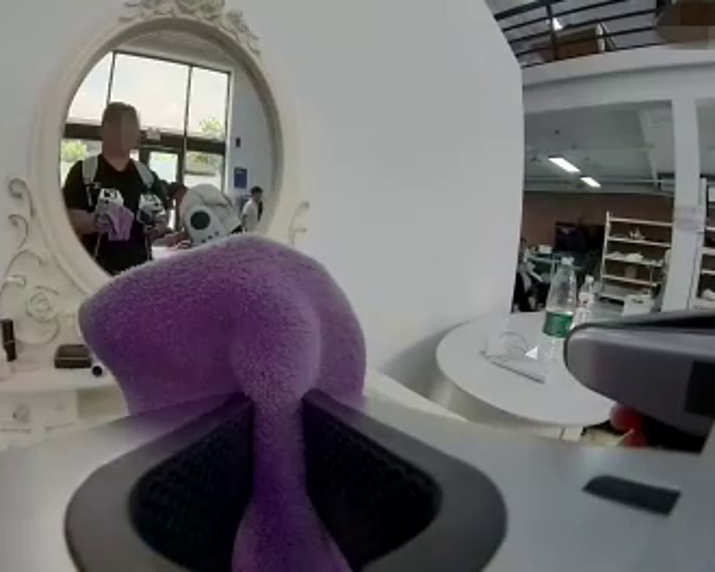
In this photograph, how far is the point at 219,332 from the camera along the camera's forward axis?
0.324 ft

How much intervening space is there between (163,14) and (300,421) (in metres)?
0.709

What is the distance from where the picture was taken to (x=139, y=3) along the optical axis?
1.213 ft

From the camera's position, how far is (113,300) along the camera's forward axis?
0.092 meters

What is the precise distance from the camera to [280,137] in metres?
0.654

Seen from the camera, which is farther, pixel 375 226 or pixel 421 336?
pixel 421 336

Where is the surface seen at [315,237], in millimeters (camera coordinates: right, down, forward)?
(-99, -116, 776)

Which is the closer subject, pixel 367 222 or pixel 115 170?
pixel 115 170

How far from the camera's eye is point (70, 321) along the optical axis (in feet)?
1.460

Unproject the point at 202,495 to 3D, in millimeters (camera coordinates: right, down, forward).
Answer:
(-36, 55, 71)

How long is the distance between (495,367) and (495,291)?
72.8 cm

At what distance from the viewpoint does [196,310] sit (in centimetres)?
9.7

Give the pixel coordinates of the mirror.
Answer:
(167, 157)

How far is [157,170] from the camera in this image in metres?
0.526

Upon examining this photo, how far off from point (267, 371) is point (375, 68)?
0.954m

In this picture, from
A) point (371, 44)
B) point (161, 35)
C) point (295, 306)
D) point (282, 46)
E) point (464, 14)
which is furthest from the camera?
point (464, 14)

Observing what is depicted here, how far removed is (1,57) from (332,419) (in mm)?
689

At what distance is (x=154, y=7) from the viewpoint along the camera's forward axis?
0.391 m

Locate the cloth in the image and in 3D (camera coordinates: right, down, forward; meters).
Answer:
(232, 336), at (-0.039, 0.017, 0.099)
